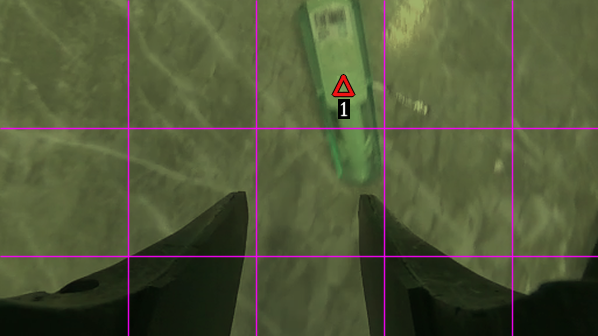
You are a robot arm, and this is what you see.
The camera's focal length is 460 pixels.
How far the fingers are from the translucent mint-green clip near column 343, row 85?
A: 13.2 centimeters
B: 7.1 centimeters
B
